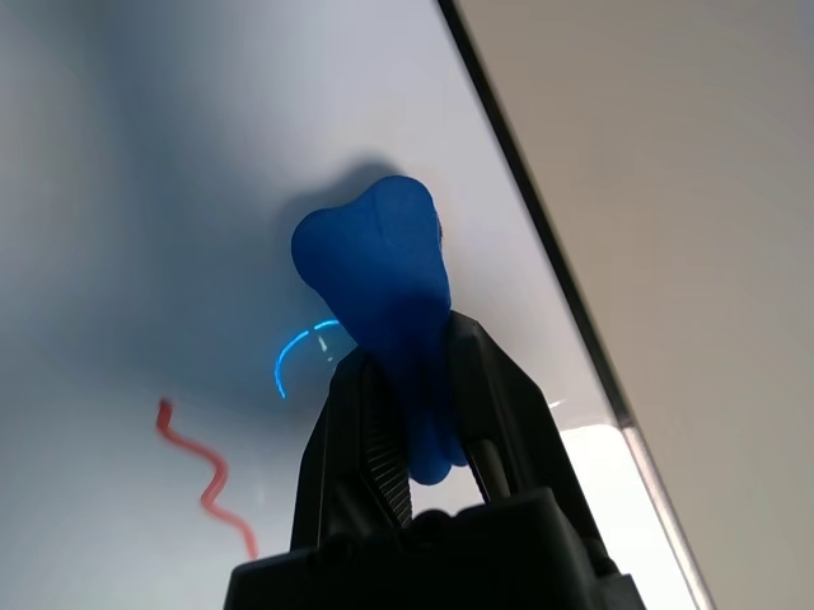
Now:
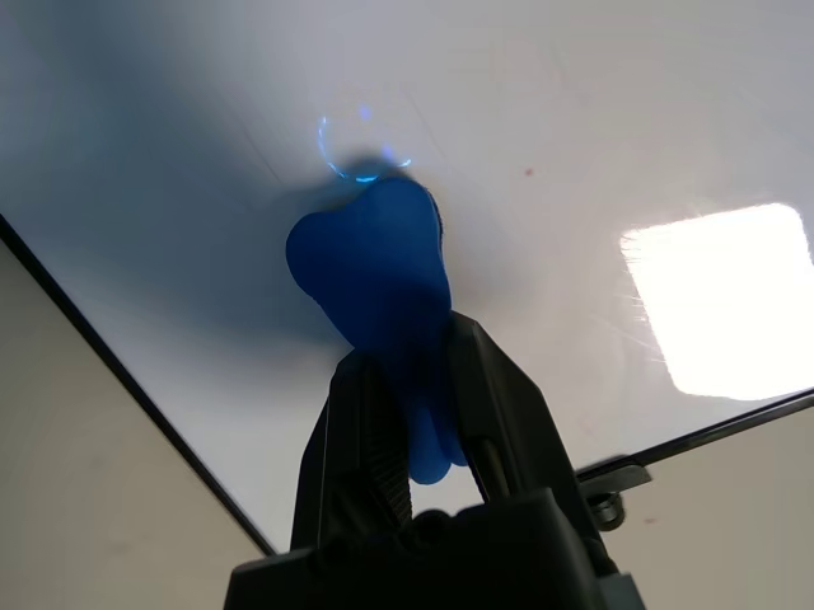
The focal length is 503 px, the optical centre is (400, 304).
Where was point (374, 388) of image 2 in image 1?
on the gripper
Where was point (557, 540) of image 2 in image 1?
on the gripper
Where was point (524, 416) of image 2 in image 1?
on the gripper
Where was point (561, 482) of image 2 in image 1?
on the gripper
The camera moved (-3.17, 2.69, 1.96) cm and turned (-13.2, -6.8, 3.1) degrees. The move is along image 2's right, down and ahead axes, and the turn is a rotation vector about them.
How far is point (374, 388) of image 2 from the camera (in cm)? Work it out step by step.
In image 1: it moves with the camera, so can't triangulate
Depth by eye ~ 11.6 cm
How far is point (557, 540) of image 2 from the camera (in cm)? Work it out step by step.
In image 1: it moves with the camera, so can't triangulate
Depth by eye ~ 6.1 cm
